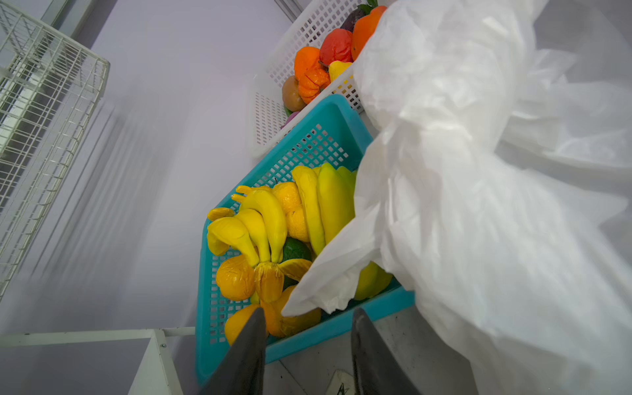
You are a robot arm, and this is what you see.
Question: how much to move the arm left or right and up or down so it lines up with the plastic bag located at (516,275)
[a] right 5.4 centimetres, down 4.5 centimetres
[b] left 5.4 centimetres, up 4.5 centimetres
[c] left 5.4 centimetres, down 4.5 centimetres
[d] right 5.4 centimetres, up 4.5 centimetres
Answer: [d] right 5.4 centimetres, up 4.5 centimetres

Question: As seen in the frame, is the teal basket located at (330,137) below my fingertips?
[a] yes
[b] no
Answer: [b] no

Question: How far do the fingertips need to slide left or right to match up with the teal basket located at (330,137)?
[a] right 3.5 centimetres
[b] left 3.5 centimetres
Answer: [a] right 3.5 centimetres

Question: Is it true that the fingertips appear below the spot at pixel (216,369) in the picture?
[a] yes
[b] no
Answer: [b] no

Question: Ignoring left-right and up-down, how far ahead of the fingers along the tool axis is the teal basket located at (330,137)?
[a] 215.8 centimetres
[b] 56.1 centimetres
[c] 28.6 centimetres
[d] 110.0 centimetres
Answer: [c] 28.6 centimetres

